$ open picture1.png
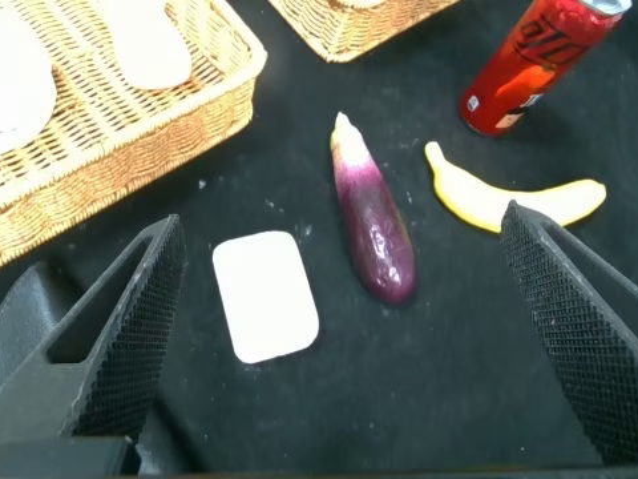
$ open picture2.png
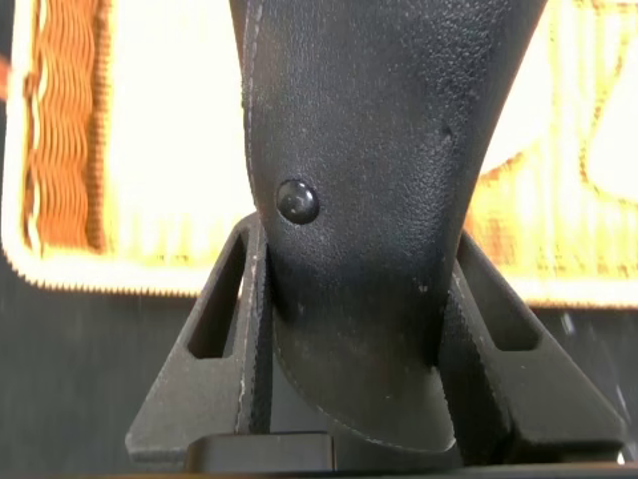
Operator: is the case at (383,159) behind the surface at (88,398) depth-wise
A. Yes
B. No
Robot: B
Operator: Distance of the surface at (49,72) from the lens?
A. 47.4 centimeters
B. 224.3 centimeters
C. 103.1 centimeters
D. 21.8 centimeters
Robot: D
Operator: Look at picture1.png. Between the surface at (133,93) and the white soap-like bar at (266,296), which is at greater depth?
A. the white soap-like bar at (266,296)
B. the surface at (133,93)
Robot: B
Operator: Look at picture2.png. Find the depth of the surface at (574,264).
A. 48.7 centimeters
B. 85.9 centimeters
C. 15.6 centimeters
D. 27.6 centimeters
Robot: D
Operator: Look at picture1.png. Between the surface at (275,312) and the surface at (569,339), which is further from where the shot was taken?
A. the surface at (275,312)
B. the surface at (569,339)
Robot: A
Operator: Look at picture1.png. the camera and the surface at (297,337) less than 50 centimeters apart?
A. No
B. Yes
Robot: B
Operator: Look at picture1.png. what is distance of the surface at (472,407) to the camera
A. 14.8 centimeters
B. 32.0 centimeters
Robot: B
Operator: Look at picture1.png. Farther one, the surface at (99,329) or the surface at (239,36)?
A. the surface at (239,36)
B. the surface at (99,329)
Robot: A
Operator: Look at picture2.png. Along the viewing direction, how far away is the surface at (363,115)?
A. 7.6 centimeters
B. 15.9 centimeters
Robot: A
